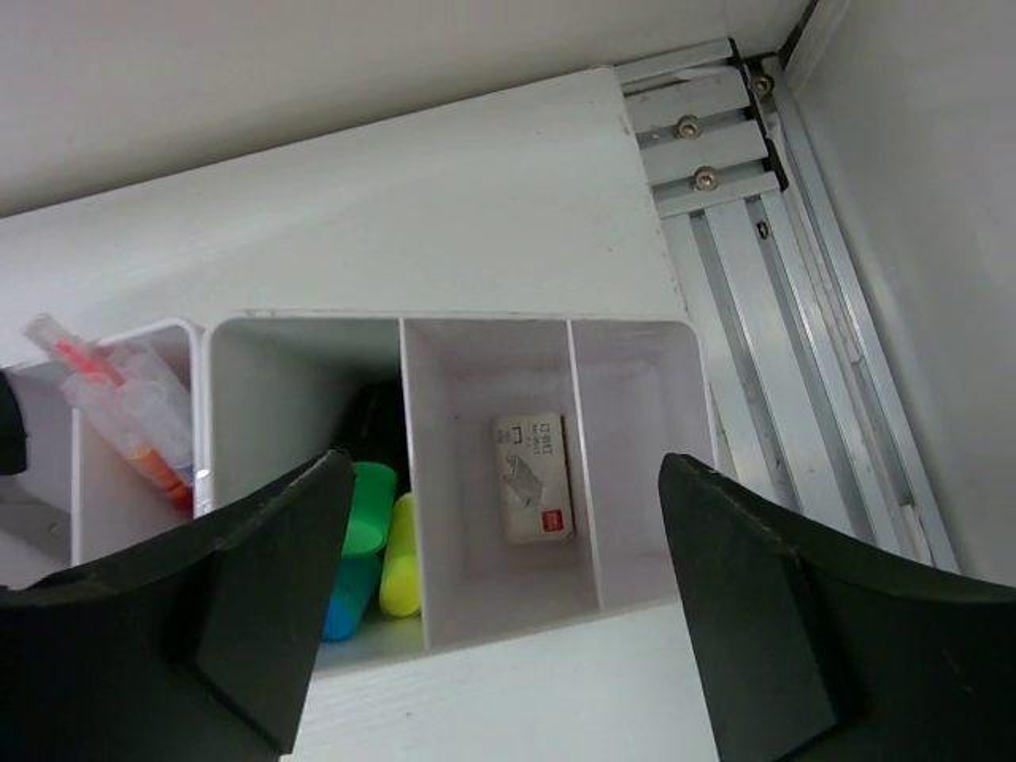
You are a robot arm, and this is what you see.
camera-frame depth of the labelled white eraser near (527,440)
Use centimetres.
about 27.4 cm
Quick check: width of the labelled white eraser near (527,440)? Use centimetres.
about 2.9 cm
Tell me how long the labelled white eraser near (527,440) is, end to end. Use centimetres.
about 5.4 cm
